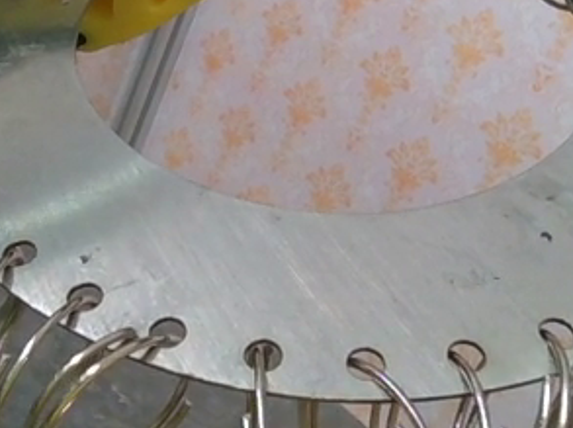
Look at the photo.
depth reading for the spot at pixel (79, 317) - 9.1 centimetres
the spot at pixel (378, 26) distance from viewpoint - 73.8 centimetres
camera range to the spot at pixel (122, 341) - 8.9 centimetres
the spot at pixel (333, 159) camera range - 76.2 centimetres
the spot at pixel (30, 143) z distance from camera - 11.0 centimetres
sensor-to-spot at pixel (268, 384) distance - 8.6 centimetres
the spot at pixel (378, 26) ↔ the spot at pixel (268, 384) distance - 68.8 centimetres
